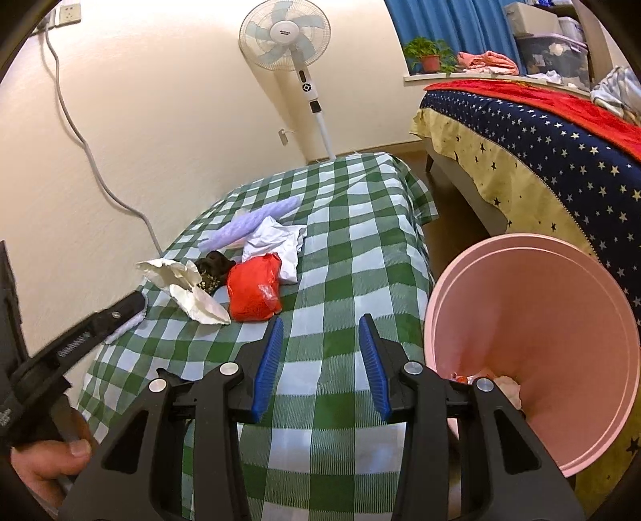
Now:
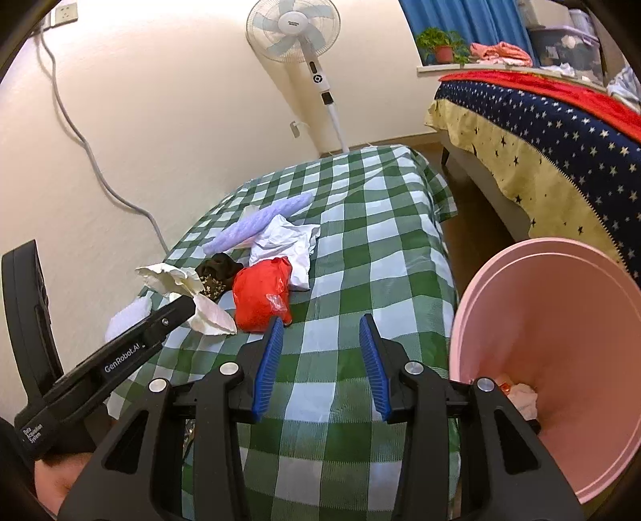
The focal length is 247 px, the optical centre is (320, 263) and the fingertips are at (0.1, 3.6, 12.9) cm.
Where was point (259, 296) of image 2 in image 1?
[252, 287]
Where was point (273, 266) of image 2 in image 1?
[265, 261]
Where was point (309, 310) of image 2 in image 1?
[297, 300]
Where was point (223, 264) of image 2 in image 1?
[217, 261]
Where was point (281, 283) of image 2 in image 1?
[272, 275]
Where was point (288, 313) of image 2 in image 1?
[278, 302]
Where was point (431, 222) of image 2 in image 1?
[408, 222]
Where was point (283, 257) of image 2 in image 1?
[274, 253]
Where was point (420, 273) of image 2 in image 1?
[396, 265]
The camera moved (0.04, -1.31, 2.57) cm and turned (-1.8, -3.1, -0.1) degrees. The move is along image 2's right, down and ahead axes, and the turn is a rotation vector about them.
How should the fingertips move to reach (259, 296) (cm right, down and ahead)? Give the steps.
In image 1: (252, 287)
Lens distortion: small
Corrected for the turn = (252, 287) rotated by (1.8, 3.1, 0.1) degrees = (266, 279)
Parallax in y = 279 - 296 = -17 px
Pixels from centre = 279 - 263 = 16 px
Depth = (focal length * move down - pixels from centre * move ahead) / parallax = (247 * (-1.31) - 16 * 2.57) / (-17) = (-323.57 - 41.12) / (-17) = -364.69 / (-17) = 21.5 cm
Right of the camera ≈ -5.5 cm
Down from the camera ≈ 2.9 cm
From the fingertips = (right, down, depth) - fingertips = (-5.5, 2.9, 21.5) - (0.1, 3.6, 12.9) = (-5.6, -0.7, 8.6) cm
Would the fingertips close on that exact spot? no
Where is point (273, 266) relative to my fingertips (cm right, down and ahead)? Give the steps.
In image 1: (265, 261)
Lens distortion: small
Corrected for the turn = (265, 261) rotated by (1.8, 3.1, 0.1) degrees = (279, 253)
Parallax in y = 253 - 266 = -13 px
Pixels from centre = 253 - 263 = -10 px
Depth = (focal length * move down - pixels from centre * move ahead) / parallax = (247 * (-1.31) - (-10) * 2.57) / (-13) = (-323.57 - (-25.7)) / (-13) = -297.87 / (-13) = 22.9 cm
Right of the camera = (x - centre x) * depth / focal length = (273 - 320) * 22.9 / 247 = -4.4 cm
Down from the camera = (y - centre y) * depth / focal length = (266 - 263) * 22.9 / 247 = 0.3 cm
From the fingertips = (right, down, depth) - fingertips = (-4.4, 0.3, 22.9) - (0.1, 3.6, 12.9) = (-4.5, -3.3, 10.0) cm
Would the fingertips close on that exact spot? no
